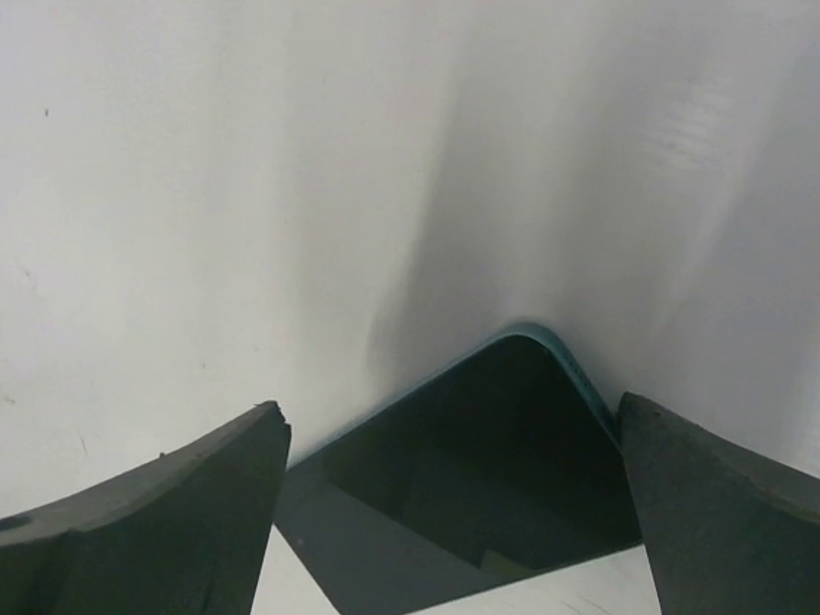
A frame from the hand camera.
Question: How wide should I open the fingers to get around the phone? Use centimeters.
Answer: Approximately 6.9cm

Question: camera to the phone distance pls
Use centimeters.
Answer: Approximately 17.1cm

